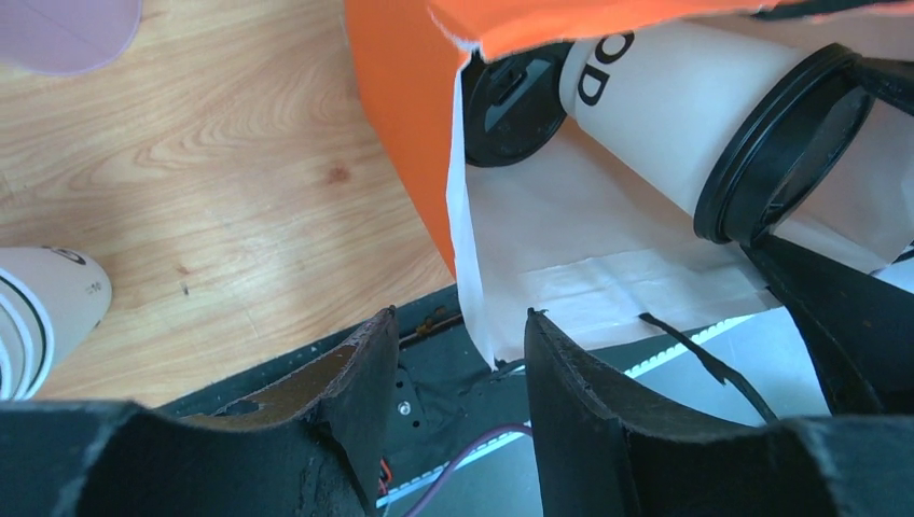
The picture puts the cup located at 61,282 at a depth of 25.5 centimetres.
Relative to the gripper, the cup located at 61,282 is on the left.
